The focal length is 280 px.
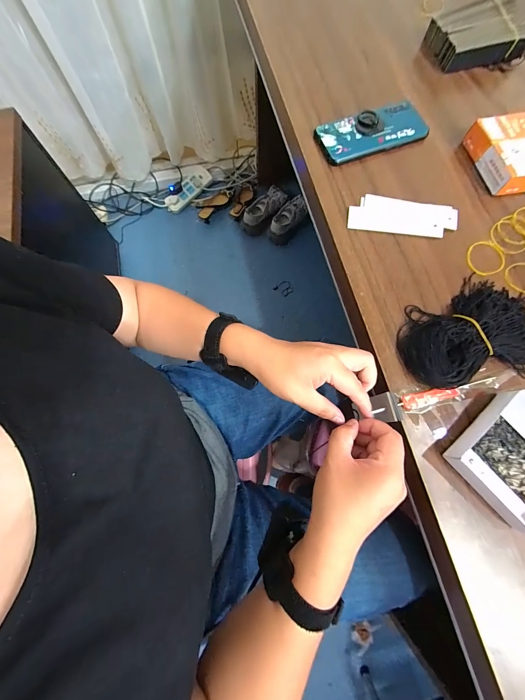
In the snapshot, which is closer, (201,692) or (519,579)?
(201,692)

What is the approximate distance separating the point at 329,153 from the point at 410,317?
262 mm

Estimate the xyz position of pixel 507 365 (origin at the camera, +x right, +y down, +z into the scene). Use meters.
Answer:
(0.284, 0.018, 0.324)

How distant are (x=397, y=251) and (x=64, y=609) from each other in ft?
1.461

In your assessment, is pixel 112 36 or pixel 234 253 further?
pixel 234 253

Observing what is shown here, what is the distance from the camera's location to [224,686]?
9.49 inches

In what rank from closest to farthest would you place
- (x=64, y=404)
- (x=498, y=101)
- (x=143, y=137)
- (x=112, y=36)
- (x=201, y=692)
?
(x=64, y=404) → (x=201, y=692) → (x=498, y=101) → (x=112, y=36) → (x=143, y=137)

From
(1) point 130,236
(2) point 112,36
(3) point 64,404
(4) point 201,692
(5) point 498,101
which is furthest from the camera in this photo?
(1) point 130,236

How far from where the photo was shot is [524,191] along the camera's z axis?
0.392 meters

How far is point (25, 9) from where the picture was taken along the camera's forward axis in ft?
2.333

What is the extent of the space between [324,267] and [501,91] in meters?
0.679

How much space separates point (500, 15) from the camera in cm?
44.6

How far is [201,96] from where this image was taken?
1.119 meters

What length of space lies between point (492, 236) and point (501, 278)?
2.49 inches

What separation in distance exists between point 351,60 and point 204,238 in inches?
36.11

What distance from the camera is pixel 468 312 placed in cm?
32.2

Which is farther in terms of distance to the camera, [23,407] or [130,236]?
[130,236]

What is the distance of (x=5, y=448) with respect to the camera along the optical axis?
0.162 meters

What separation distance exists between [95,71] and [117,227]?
1.742 feet

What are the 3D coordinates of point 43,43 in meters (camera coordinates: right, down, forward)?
(-0.609, -0.851, 0.777)

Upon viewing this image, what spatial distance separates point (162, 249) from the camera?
129.6 cm

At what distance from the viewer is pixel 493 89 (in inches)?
18.21

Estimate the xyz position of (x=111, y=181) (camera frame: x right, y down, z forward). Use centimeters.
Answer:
(-67.6, -75.2, 125.1)
